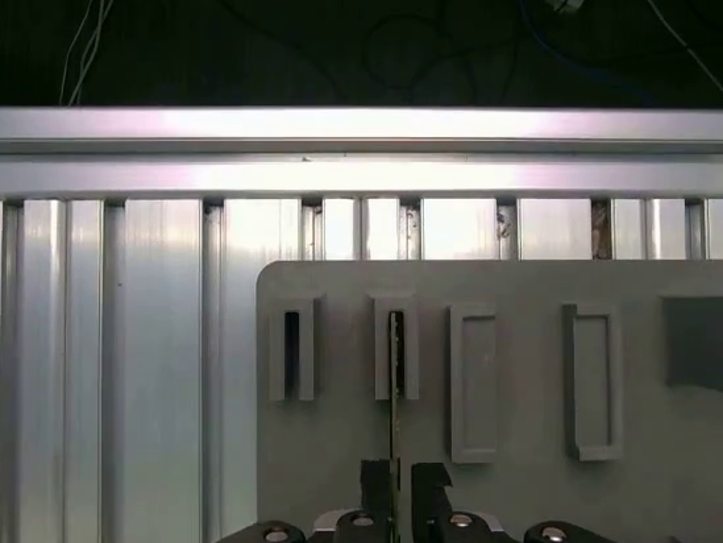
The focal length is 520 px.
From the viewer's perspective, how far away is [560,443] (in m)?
0.20

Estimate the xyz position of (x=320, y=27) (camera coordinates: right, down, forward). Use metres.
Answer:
(-0.083, -0.496, 1.064)

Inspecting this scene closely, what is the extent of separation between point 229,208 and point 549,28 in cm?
107.6

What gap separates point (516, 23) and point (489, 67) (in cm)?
11.2

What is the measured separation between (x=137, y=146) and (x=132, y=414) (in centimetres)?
10.8

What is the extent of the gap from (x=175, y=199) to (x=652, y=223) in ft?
0.65

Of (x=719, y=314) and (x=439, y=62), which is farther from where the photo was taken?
(x=439, y=62)

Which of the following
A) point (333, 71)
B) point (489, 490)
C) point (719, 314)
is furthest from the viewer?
point (333, 71)

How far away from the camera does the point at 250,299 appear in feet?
0.69

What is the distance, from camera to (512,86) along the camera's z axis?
1.06 m

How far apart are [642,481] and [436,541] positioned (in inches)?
5.44

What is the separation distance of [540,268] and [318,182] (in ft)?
0.31

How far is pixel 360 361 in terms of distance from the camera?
20.1cm

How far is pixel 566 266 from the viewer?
8.08 inches

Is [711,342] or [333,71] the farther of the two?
[333,71]

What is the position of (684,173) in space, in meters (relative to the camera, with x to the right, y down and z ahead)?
(0.136, -0.041, 0.217)

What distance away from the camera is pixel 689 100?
1.07m

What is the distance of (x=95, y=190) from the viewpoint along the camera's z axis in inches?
8.29

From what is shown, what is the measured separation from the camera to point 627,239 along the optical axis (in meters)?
0.21

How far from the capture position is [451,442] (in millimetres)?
191

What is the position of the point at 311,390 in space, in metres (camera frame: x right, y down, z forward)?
(-0.017, 0.041, 0.179)

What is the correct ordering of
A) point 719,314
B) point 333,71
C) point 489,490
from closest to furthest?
point 719,314 < point 489,490 < point 333,71

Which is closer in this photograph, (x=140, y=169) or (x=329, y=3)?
(x=140, y=169)
